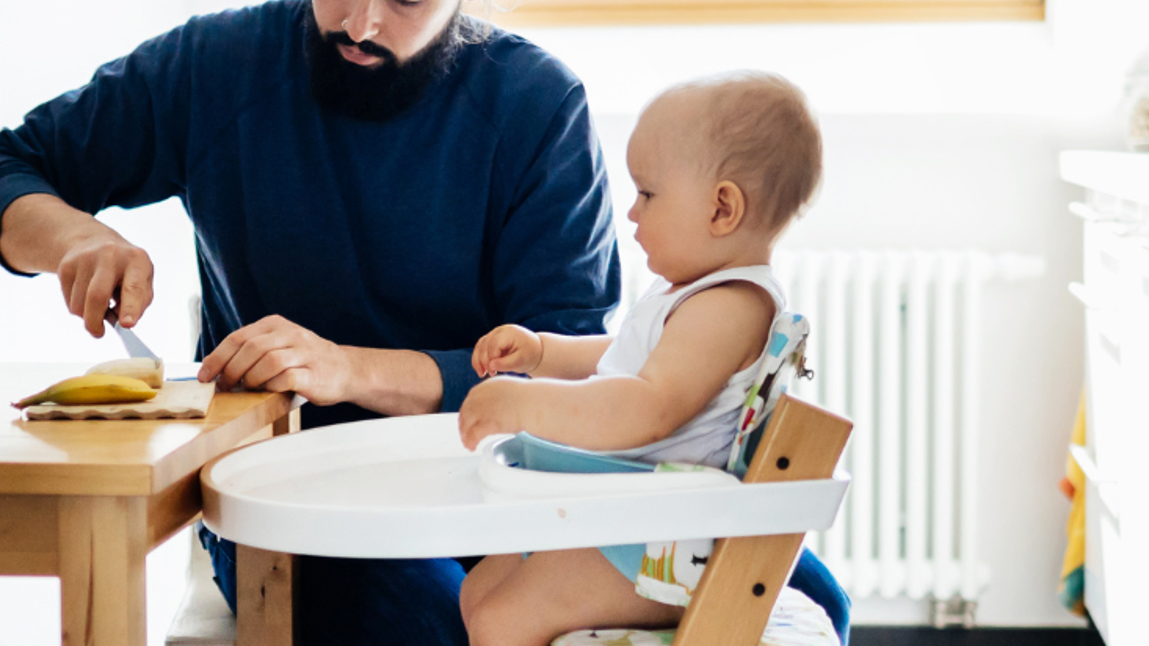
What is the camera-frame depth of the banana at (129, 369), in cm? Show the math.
Edges: (92, 366), (163, 382)
Real size across the view ≈ 6.8 cm
Size in pixels = sqrt((163 - 92)^2 + (382 - 366)^2) = 73 px
Focal length ≈ 1750 px
Depth = focal length * real size / size in pixels = 1750 * 6.8 / 73 = 163.0 cm
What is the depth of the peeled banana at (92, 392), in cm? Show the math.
Edges: (18, 399), (155, 393)
Real size across the view ≈ 11.8 cm
Size in pixels = sqrt((155 - 18)^2 + (399 - 393)^2) = 137 px
Depth = focal length * real size / size in pixels = 1750 * 11.8 / 137 = 150.7 cm
